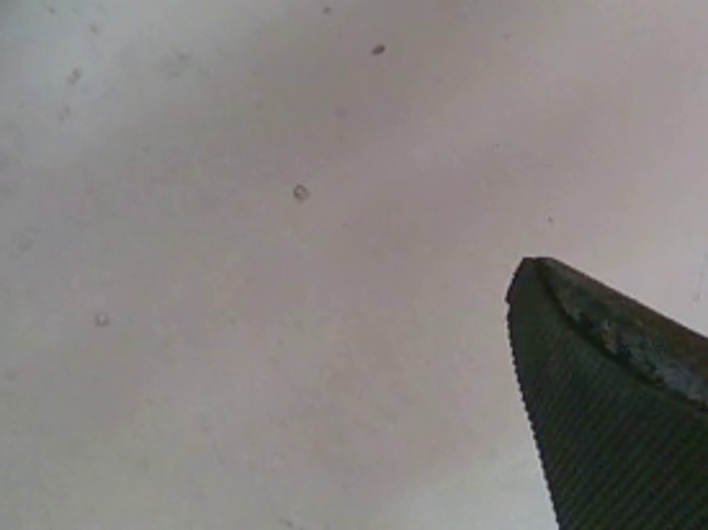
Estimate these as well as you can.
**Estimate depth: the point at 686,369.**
10.7 centimeters.

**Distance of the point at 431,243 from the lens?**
32.8 centimeters.

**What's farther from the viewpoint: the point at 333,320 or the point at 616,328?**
The point at 333,320.

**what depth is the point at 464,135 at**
34.0 centimeters.

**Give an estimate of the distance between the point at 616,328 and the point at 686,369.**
1.6 centimeters.

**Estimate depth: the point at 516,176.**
33.3 centimeters.

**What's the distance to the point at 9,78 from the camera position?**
36.8 centimeters.

